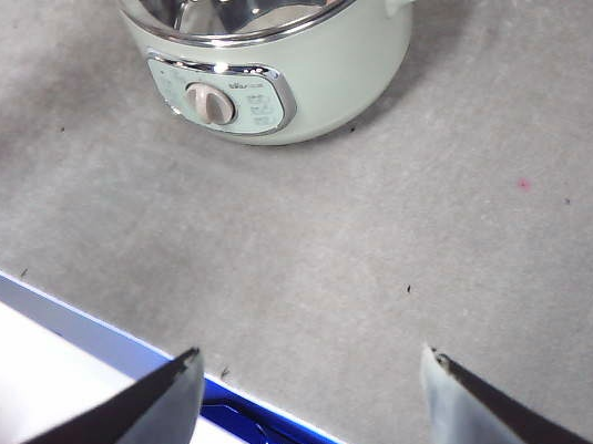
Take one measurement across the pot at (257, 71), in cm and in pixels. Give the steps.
Physical span: about 20.7 cm
Edges: (151, 72), (395, 72)
Apparent span = 395 - 151 = 244 px
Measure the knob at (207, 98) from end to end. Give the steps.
Physical span: about 3.6 cm
Edges: (197, 83), (225, 123)
Apparent span = sqrt((225 - 197)^2 + (123 - 83)^2) = 49 px
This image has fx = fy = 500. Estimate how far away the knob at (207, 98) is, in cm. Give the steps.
Depth = focal length * physical span / apparent span = 500 * 3.6 / 49 = 36.7 cm
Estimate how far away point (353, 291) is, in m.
0.41
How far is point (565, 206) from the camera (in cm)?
40.7
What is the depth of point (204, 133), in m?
0.49
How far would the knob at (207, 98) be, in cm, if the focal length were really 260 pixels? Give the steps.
Depth = focal length * physical span / apparent span = 260 * 3.6 / 49 = 19.1 cm
